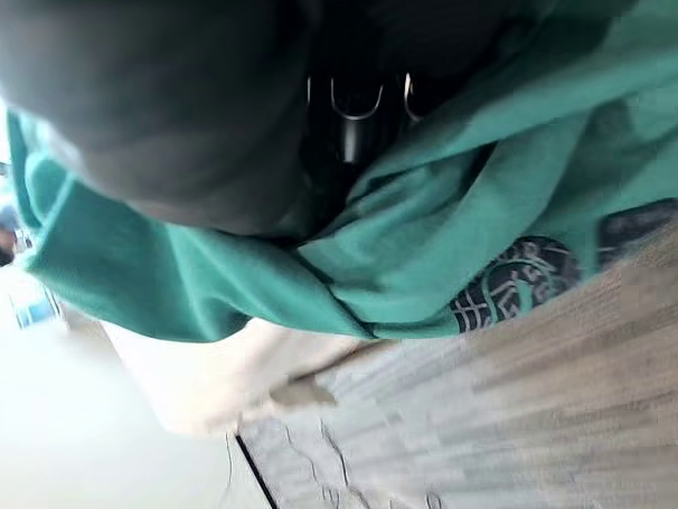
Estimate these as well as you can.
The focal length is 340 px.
How far is the point at (634, 37) from me, looking through this camera?
A. 8.6 cm B. 18.8 cm
Answer: A
Guess how far the point at (201, 225) is from the lens.
A. 3.6 cm B. 7.3 cm
Answer: B
Is it the point at (482, 104) or the point at (120, 445) that's farther from the camera?
A. the point at (120, 445) B. the point at (482, 104)
Answer: A
Camera distance of the point at (394, 13)?
A. 3.5 cm B. 6.7 cm
Answer: B
